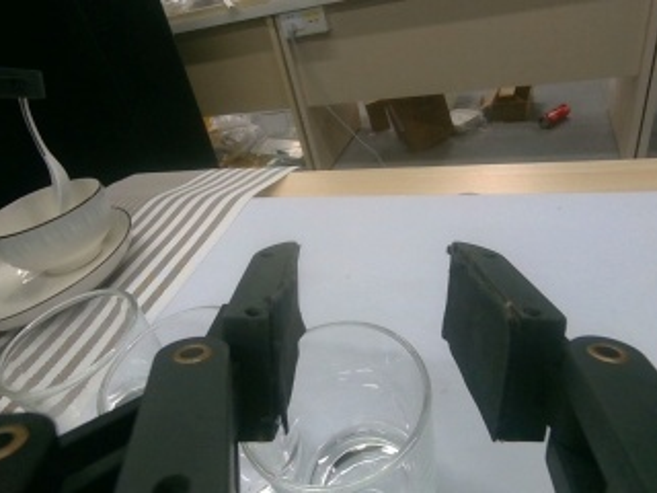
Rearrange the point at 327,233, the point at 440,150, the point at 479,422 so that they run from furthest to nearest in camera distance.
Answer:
the point at 440,150 → the point at 327,233 → the point at 479,422

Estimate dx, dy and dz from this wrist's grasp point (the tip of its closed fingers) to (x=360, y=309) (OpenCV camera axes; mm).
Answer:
(12, 38, 209)

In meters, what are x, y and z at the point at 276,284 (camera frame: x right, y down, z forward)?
(-0.010, 0.007, 0.086)

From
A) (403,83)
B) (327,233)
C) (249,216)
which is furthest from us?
(403,83)

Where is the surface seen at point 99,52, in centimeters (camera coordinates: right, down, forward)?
(-70.6, -59.8, 137.8)

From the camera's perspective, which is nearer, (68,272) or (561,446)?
(561,446)

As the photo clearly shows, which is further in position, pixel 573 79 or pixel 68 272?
pixel 573 79

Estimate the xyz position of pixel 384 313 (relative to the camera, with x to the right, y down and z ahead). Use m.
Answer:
(0.040, 0.047, 0.312)

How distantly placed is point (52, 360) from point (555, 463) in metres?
0.268

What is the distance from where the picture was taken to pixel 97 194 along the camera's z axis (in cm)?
42.7

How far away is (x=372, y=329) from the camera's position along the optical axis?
187mm

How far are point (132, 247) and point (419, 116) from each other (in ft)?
5.456

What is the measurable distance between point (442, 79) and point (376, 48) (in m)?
0.259

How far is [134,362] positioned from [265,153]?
2.084 meters

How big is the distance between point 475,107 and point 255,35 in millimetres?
1096

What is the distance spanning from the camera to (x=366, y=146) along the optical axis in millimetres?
2170

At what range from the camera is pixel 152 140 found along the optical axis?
158.0 cm

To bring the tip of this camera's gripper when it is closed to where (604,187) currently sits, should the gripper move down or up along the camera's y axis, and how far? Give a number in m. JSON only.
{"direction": "up", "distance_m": 0.060}

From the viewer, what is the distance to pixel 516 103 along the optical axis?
2020mm

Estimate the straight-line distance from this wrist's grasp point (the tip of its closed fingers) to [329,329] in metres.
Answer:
0.087

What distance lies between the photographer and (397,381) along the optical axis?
18.7cm

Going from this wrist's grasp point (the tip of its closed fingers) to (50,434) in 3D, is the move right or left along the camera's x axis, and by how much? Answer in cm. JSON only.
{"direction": "left", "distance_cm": 4.5}

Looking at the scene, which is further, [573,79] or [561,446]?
[573,79]

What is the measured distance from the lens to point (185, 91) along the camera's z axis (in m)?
1.460

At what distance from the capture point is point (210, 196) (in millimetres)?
531

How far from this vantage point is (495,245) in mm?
342

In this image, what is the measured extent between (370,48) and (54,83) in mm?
1010
